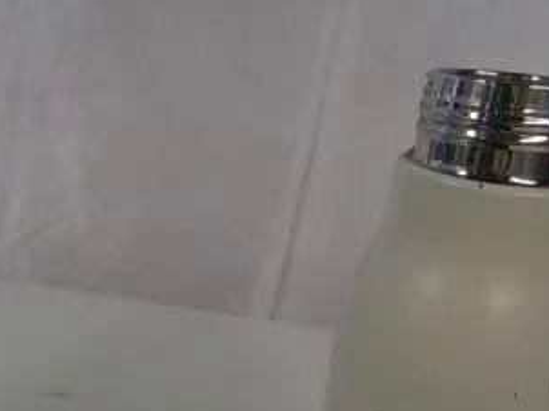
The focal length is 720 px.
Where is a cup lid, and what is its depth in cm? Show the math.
Position in the image: (506, 130)
Edge pixels: (496, 183), (505, 71)
Apparent size = √((505 - 496)² + (183 - 71)²) = 112 px
Actual size ≈ 2.4 cm
Distance from the camera = focal length · actual size / apparent size = 720 · 2.4 / 112 = 15.4 cm
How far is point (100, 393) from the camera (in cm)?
47.1
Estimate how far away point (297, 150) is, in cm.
58.9
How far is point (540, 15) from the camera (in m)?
0.523
